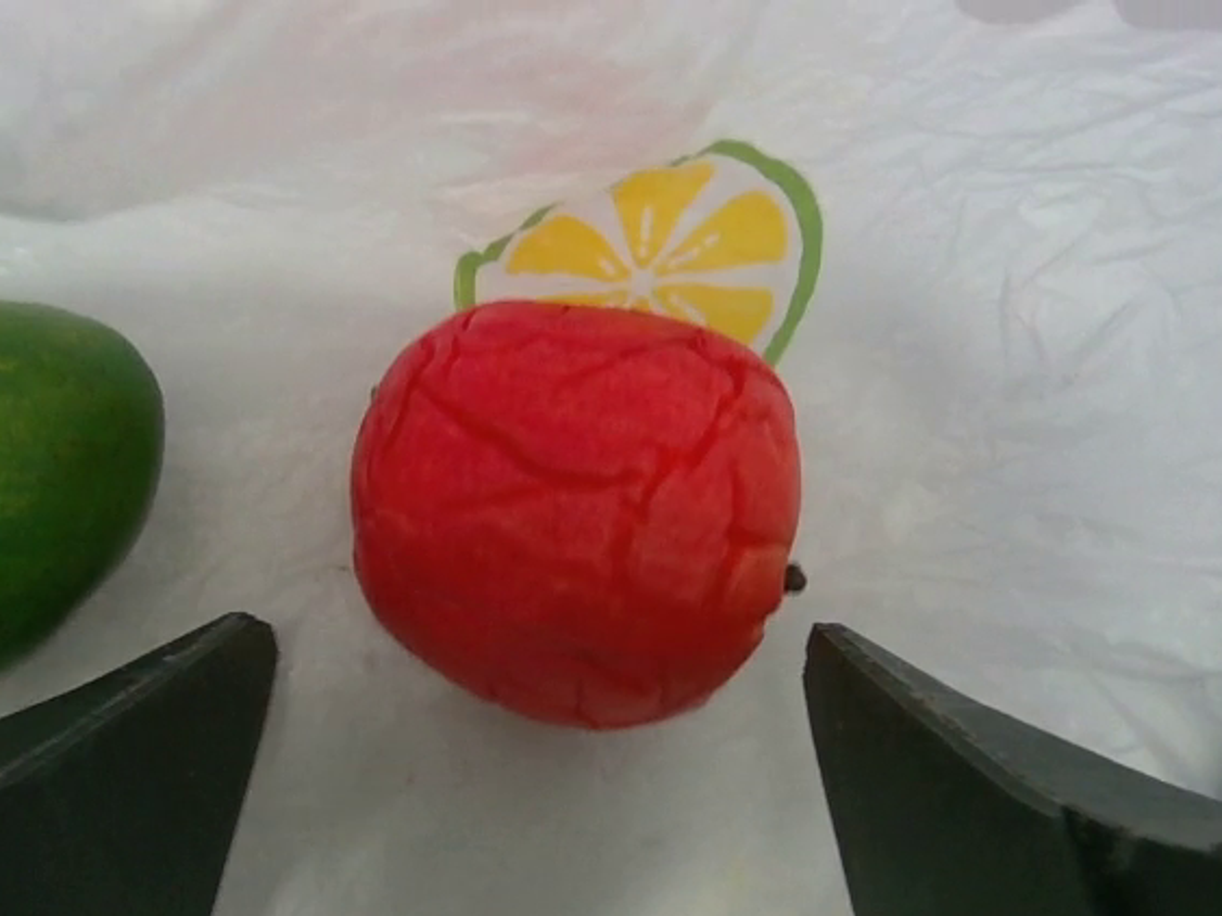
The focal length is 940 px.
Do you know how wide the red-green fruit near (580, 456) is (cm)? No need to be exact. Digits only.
6
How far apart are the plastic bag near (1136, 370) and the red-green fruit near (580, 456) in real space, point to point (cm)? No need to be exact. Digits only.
18
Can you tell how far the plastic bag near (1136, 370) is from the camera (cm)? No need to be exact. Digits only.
23
